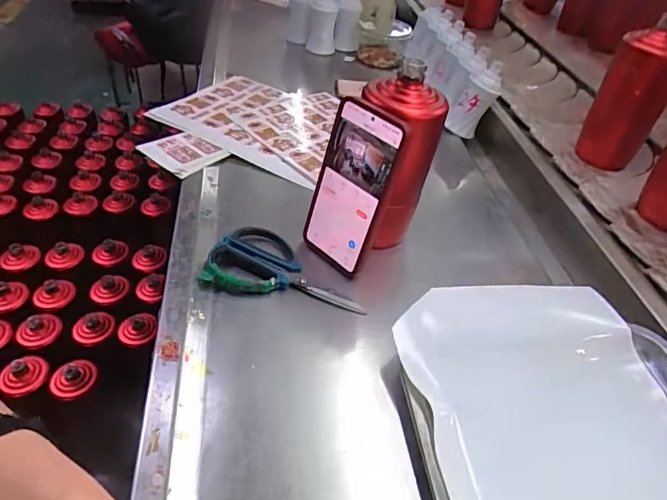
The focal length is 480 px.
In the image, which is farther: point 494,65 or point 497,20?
point 497,20

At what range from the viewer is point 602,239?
57.8 cm

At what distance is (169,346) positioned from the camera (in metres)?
0.41

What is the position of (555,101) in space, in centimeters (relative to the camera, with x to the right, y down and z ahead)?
(44.6, -29.9, 97.0)

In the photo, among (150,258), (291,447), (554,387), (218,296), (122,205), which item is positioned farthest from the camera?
(122,205)

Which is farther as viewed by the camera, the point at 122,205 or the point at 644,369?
the point at 122,205

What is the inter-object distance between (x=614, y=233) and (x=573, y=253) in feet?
0.20

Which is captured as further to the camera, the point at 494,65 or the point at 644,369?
the point at 494,65

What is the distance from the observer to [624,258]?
55.7 cm

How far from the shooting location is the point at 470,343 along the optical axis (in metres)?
0.43

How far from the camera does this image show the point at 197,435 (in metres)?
0.36

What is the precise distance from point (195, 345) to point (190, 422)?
72mm

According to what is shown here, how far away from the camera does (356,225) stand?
1.589 feet

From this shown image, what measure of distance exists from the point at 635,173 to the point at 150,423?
722mm

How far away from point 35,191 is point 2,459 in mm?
1227

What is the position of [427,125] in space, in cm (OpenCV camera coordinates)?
(9.0, -11.9, 46.1)

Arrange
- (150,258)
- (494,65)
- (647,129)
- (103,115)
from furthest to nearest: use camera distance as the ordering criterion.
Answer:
1. (103,115)
2. (150,258)
3. (494,65)
4. (647,129)

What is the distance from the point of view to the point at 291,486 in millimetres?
347

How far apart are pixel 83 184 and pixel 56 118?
36.1 cm

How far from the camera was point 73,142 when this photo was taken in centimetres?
137.3

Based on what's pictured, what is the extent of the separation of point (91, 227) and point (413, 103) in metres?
1.01

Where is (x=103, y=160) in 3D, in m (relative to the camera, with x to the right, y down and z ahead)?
(-0.631, -0.245, 1.329)

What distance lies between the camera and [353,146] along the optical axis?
0.47 meters
